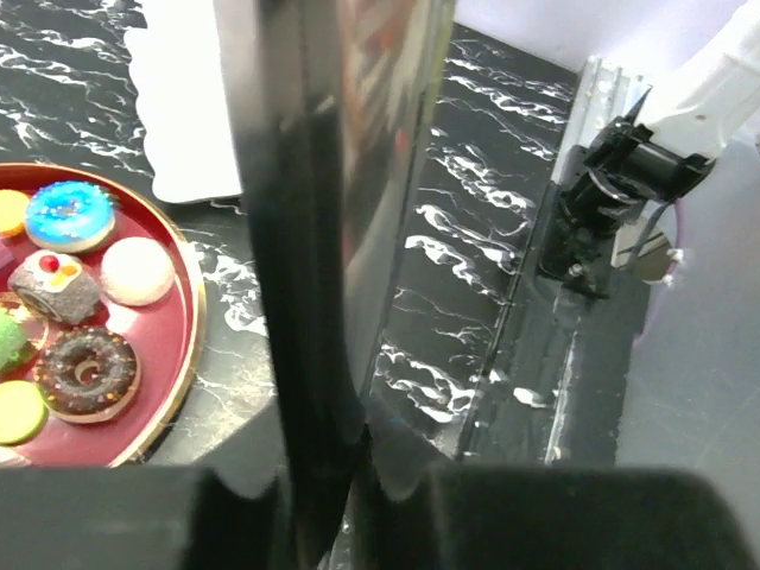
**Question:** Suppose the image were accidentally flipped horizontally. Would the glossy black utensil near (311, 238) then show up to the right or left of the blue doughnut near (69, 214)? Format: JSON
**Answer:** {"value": "left"}

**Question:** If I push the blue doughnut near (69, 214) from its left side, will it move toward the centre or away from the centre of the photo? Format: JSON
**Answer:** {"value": "toward the centre"}

